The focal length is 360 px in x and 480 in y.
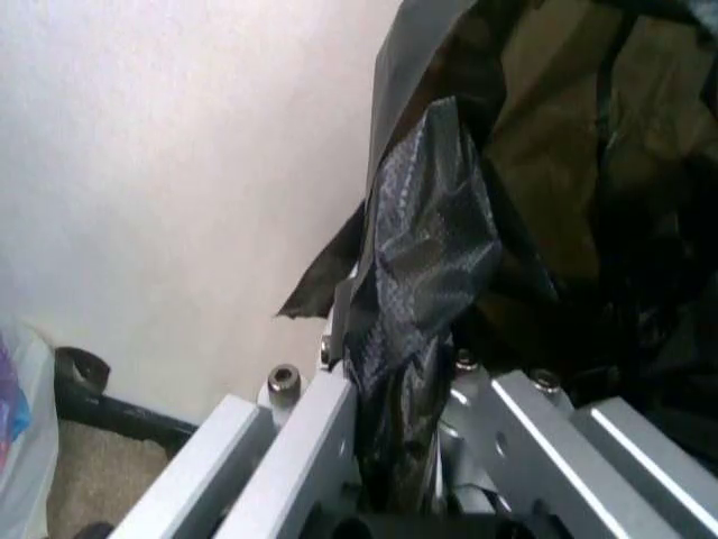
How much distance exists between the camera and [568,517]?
6.3 centimetres

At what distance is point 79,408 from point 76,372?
49mm

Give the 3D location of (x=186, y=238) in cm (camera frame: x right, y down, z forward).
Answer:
(-18.4, -2.8, 39.0)

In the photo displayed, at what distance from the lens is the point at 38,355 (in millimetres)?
422

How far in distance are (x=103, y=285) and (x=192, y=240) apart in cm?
12.3

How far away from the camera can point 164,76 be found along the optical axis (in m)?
0.314

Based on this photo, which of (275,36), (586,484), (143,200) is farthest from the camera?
(143,200)

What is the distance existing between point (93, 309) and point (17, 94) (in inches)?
7.47

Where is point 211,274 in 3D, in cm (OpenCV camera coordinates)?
(-16.6, 0.2, 41.2)

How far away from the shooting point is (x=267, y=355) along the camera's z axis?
18.55 inches

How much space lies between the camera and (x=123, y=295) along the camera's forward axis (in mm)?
424

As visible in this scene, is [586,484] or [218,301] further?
[218,301]

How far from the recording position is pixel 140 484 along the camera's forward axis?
50.1 cm

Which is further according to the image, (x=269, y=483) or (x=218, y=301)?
(x=218, y=301)

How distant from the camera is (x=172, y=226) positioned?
38.3cm

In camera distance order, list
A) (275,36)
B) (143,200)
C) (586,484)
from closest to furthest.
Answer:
1. (586,484)
2. (275,36)
3. (143,200)

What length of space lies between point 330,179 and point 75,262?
0.969 ft

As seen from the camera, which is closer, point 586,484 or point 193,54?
point 586,484

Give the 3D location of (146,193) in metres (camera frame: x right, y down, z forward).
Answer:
(-0.214, -0.060, 0.365)

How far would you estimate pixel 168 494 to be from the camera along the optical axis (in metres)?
0.061

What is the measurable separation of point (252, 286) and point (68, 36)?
0.765ft

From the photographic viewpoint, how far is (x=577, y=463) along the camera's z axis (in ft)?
0.209

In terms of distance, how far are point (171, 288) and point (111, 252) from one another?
6.6 centimetres
